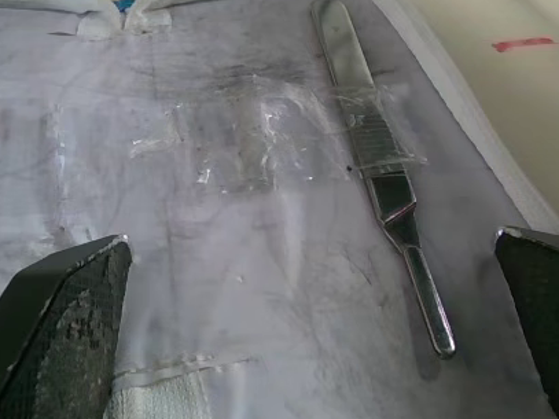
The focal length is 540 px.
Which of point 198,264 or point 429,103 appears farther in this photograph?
point 429,103

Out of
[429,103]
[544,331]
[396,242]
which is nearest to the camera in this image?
[544,331]

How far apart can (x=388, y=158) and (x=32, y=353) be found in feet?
0.272

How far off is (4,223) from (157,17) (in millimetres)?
85

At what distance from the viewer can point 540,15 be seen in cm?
18.0

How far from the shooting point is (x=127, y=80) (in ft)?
0.440

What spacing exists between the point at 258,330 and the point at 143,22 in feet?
0.342

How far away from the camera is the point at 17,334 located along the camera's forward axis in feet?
0.202

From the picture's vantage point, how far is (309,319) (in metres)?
0.094

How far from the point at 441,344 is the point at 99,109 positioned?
0.089 m

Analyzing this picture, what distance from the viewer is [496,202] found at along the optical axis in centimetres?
11.3

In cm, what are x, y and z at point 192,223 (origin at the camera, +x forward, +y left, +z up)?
(10.6, 1.7, -0.3)

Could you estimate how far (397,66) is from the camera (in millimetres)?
144

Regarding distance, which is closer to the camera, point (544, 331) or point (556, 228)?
point (544, 331)

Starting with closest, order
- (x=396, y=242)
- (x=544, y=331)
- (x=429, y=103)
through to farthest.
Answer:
(x=544, y=331) < (x=396, y=242) < (x=429, y=103)

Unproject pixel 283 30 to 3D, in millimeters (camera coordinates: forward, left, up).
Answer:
(152, -1, 51)

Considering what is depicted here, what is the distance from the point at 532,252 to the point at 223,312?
53 millimetres

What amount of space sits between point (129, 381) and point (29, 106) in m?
0.069

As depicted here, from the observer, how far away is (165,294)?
0.095 m

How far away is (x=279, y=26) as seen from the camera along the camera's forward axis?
0.153m

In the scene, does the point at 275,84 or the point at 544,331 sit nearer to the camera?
the point at 544,331

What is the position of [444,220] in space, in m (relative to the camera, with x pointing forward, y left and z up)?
(0.110, -0.033, -0.002)

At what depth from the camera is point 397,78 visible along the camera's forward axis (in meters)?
0.141
